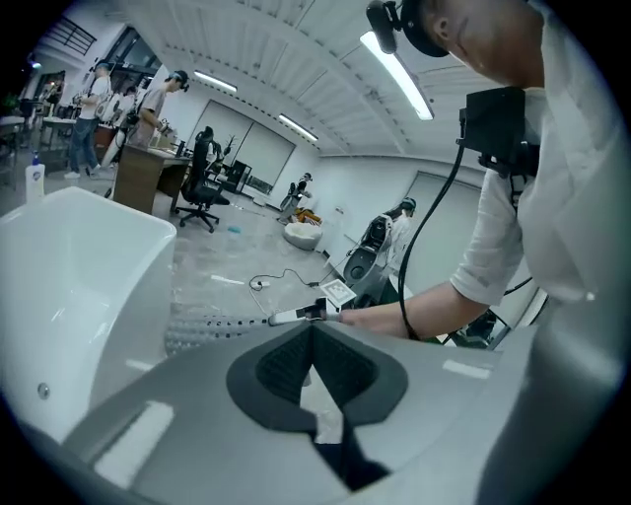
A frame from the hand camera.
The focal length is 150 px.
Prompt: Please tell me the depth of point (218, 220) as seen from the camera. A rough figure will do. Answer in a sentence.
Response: Point (218, 220) is at a depth of 82 in.

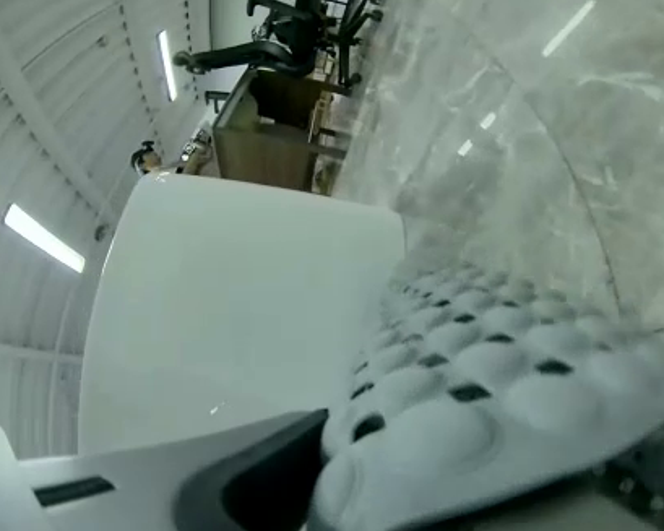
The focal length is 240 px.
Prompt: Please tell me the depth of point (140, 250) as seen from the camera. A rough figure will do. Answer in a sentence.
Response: Point (140, 250) is at a depth of 15 in.

